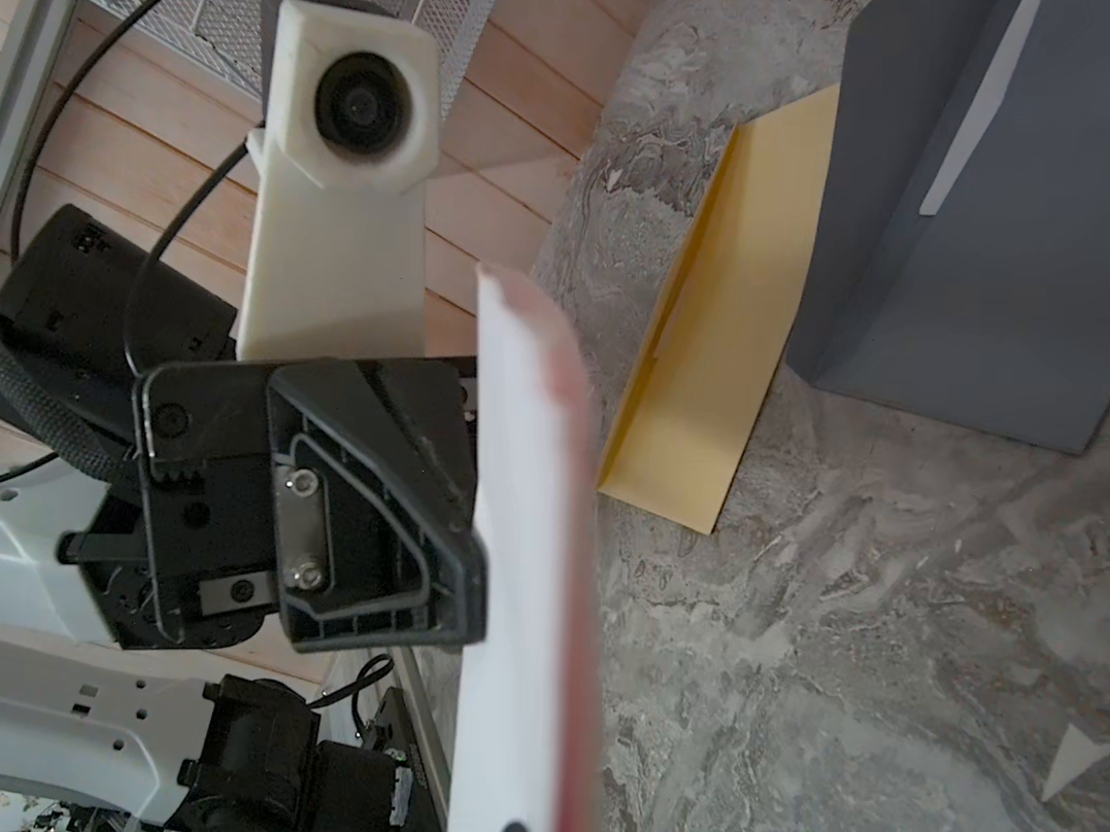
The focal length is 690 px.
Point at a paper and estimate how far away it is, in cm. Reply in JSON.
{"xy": [726, 309], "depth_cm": 35.8}
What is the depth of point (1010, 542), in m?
0.199
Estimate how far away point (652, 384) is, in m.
0.395
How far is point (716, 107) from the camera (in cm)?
45.0
